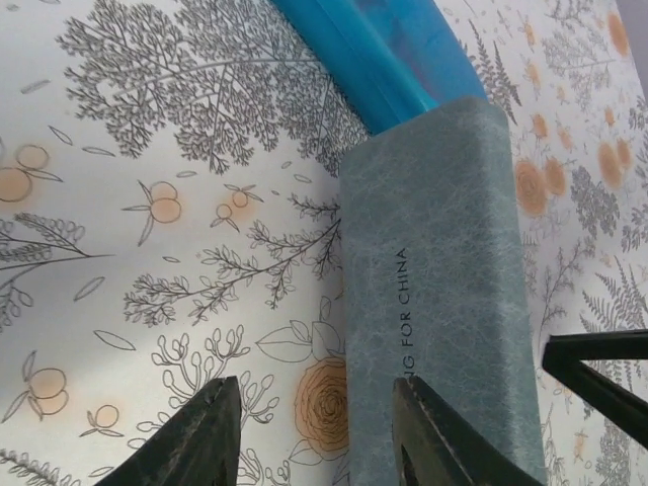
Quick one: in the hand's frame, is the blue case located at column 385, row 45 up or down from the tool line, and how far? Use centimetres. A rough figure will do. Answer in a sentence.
The up/down move of the end effector in its own frame that lines it up with the blue case located at column 385, row 45 is 7 cm up.

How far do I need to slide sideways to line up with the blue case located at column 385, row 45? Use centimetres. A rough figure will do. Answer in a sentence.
The horizontal offset in the image from the tool tip to the blue case located at column 385, row 45 is 3 cm right.

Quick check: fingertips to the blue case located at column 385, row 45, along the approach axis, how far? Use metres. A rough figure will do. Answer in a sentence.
Measured along the approach axis, the fingertips are short of the blue case located at column 385, row 45 by 0.13 m.

